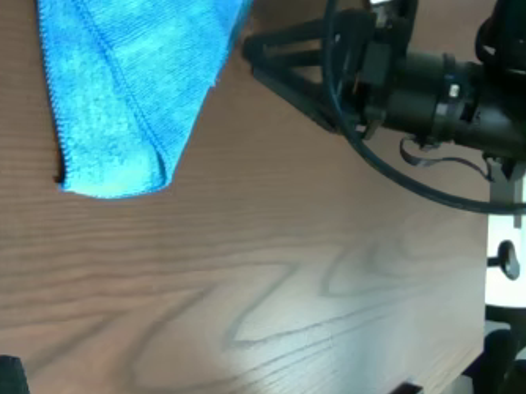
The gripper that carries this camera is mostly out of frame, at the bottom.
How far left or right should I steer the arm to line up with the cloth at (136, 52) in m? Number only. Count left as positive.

0.072

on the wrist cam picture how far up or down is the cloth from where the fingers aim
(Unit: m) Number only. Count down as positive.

-0.019

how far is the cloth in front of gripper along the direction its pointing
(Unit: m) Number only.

0.242

